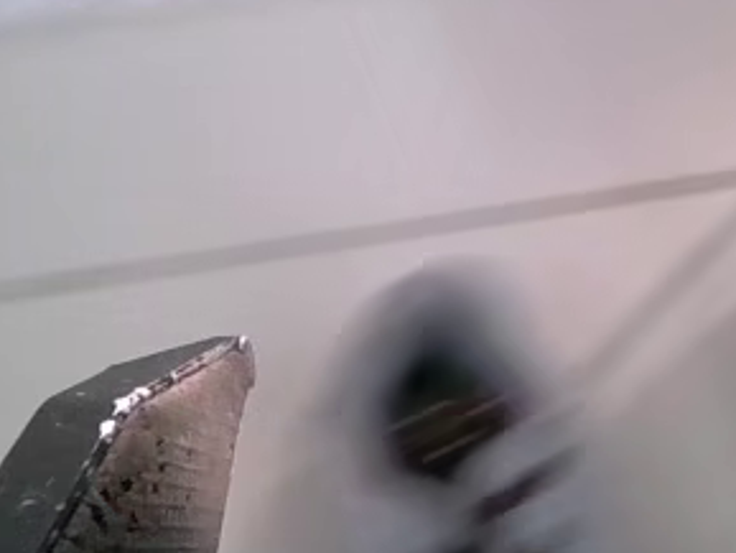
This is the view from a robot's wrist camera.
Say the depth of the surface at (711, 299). 10.8 inches
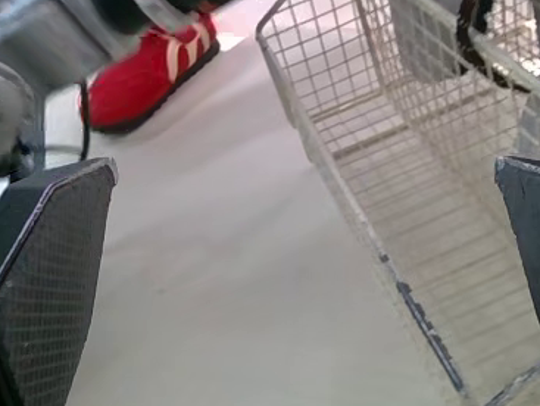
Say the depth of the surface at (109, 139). 20.3 inches
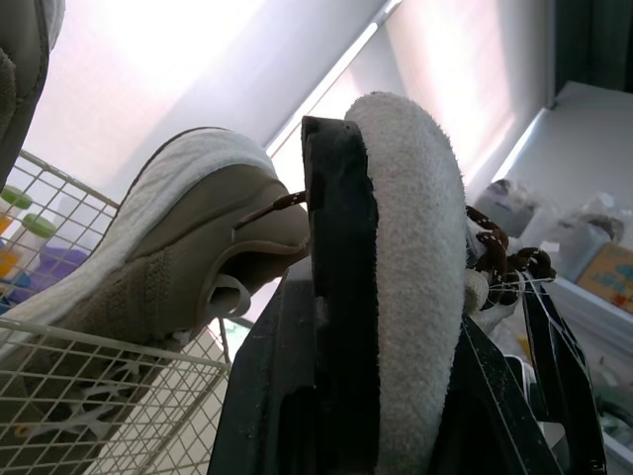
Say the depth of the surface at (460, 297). 2.4 inches
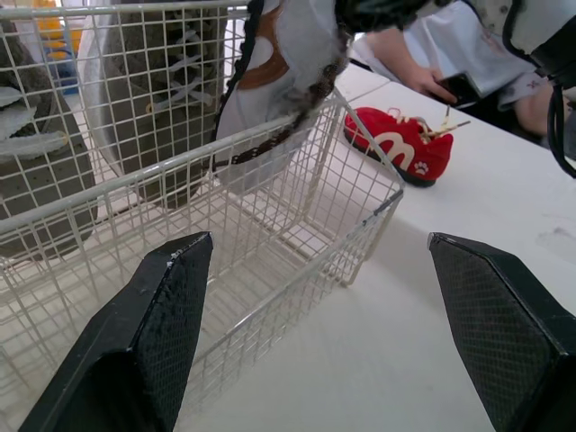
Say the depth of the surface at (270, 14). 6.8 inches
